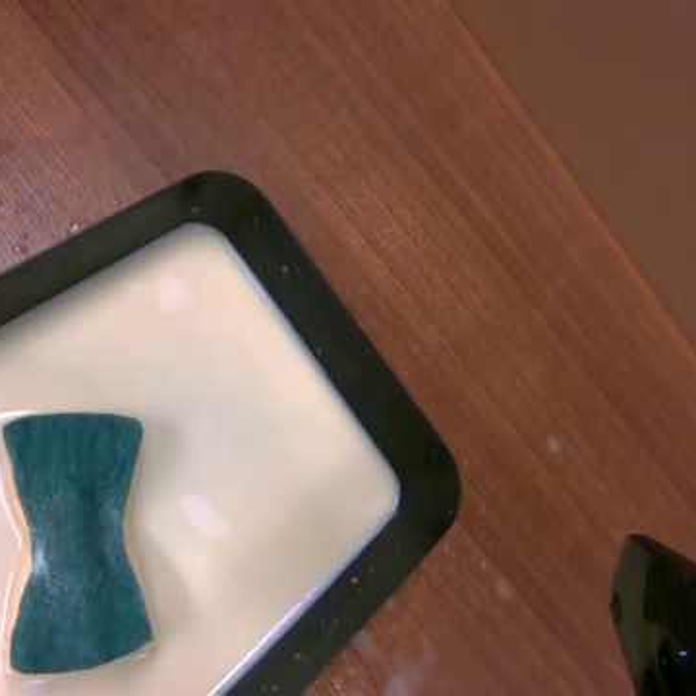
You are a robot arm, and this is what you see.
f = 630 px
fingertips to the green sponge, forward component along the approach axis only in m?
0.079 m
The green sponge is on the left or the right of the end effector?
Left
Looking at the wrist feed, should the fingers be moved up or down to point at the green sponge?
Down
